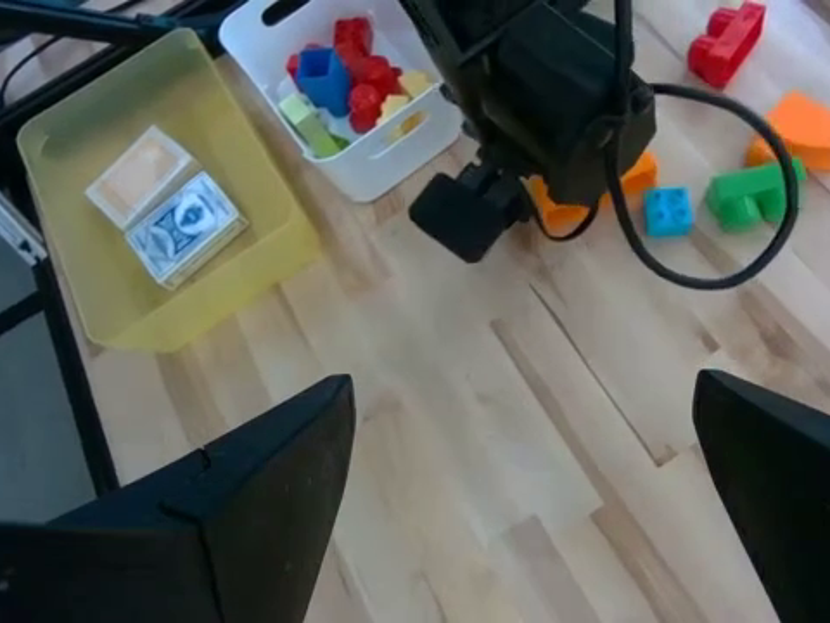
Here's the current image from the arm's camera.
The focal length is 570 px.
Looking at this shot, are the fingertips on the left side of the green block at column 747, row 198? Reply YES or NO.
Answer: YES.
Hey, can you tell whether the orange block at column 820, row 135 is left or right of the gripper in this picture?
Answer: Right.
